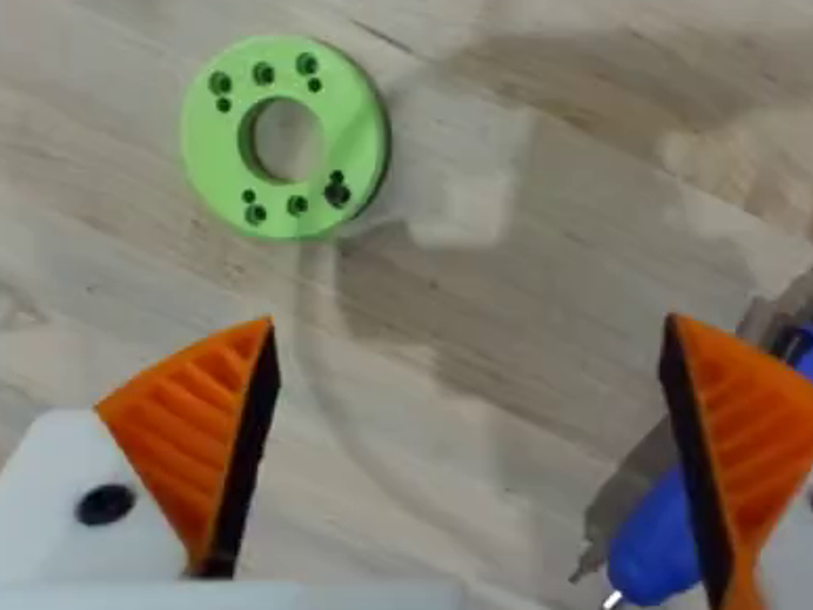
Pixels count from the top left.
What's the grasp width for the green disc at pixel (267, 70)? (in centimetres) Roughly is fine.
About 9 centimeters
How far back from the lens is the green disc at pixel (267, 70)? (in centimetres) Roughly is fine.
About 33 centimeters
